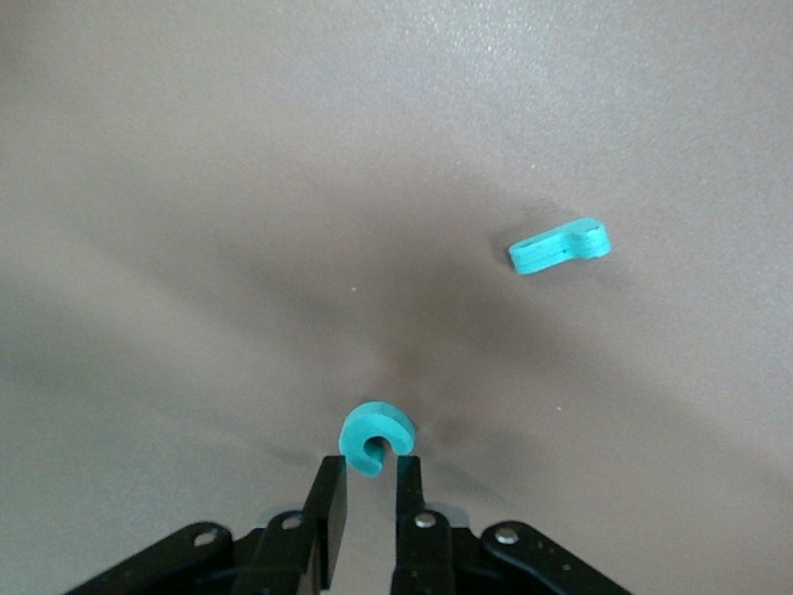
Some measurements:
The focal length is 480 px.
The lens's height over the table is 14.3 centimetres.
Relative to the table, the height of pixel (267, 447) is 0.0 centimetres.
